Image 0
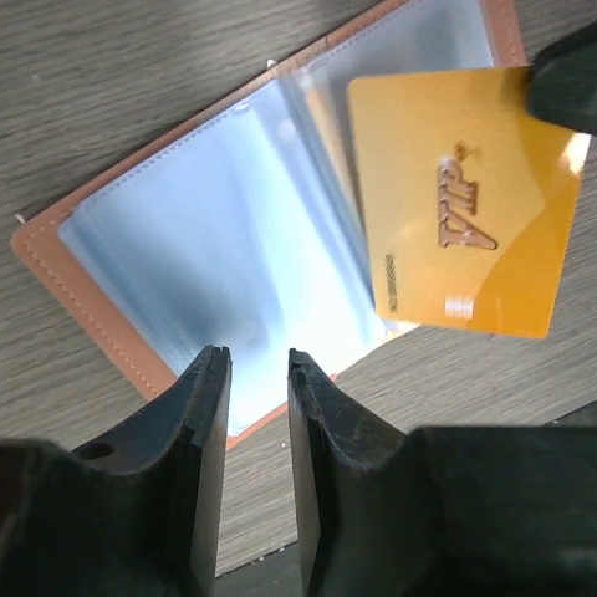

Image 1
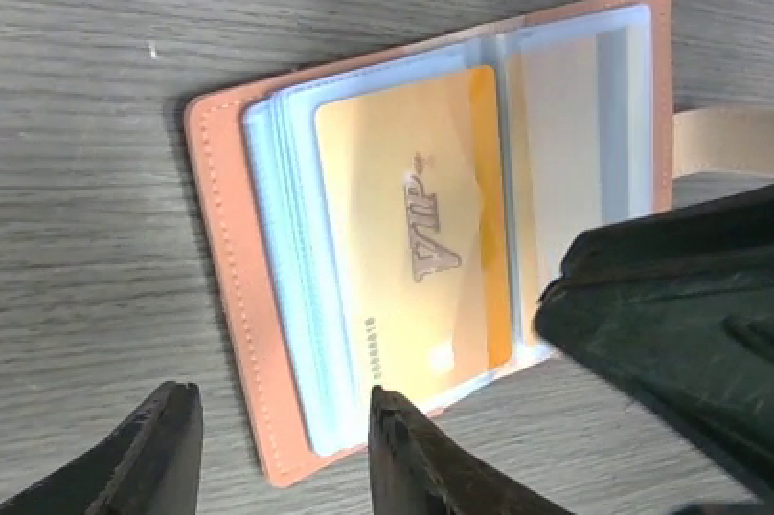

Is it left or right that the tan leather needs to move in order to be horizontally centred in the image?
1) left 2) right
1
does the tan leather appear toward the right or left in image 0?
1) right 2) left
2
